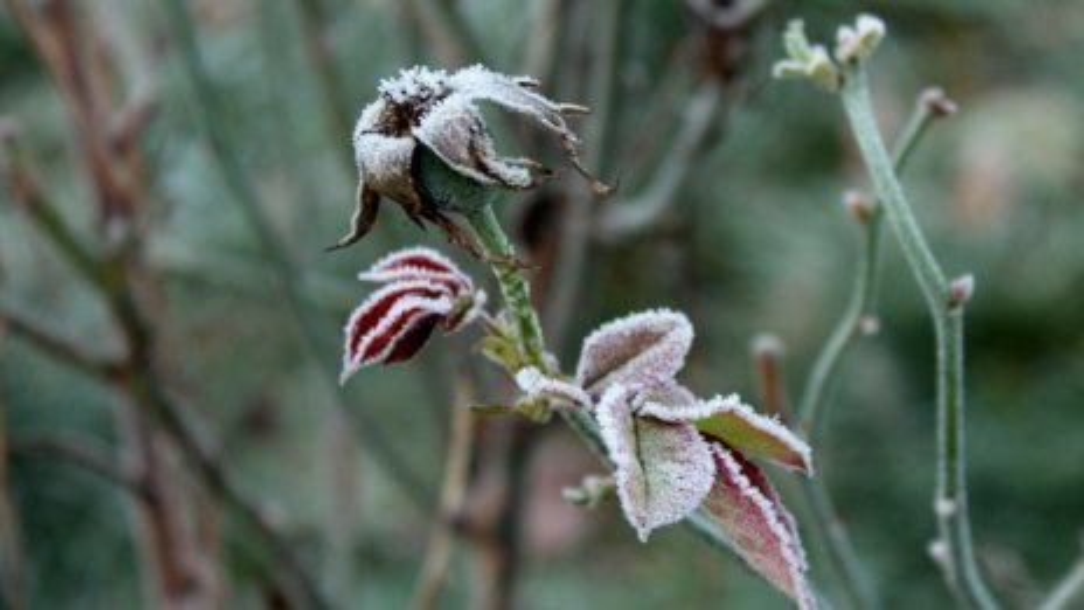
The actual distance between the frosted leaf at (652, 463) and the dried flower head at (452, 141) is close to 2 in.
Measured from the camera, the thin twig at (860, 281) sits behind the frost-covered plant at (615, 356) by 4 in.
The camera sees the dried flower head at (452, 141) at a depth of 15 in.
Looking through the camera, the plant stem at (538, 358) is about 16 in away.
